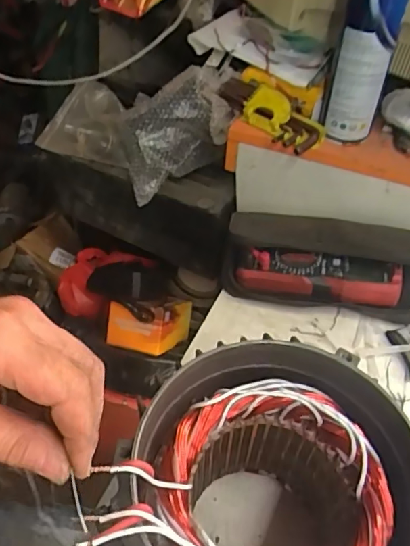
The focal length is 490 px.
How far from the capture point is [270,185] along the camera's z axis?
69.1 cm

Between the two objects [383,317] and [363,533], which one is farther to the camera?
[383,317]

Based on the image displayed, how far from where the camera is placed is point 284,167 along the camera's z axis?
2.154 ft

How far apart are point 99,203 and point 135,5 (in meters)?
0.320

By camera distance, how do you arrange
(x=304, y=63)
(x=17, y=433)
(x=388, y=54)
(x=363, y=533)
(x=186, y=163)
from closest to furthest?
(x=17, y=433), (x=363, y=533), (x=388, y=54), (x=304, y=63), (x=186, y=163)

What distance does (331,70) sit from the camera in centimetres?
61.7

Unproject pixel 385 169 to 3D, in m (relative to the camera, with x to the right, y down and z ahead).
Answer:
(0.217, -0.125, 0.607)

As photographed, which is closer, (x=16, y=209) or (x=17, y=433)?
(x=17, y=433)

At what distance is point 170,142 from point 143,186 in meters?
0.077

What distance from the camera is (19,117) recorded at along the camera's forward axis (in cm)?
202.1

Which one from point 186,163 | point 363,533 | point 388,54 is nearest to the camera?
point 363,533

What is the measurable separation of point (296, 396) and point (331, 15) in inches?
19.56

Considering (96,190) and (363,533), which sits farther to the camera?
(96,190)

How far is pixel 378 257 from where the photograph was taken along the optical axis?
1.845 ft

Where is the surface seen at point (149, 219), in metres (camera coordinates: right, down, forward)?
(-0.090, -0.088, 0.804)

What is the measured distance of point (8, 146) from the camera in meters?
2.115

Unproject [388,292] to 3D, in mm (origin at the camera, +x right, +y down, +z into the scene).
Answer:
(201, 22, 555)

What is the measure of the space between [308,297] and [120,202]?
382 mm

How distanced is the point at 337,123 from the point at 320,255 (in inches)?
6.65

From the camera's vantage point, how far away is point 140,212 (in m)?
0.806

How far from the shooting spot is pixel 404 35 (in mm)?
545

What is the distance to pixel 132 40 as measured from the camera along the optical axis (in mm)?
815
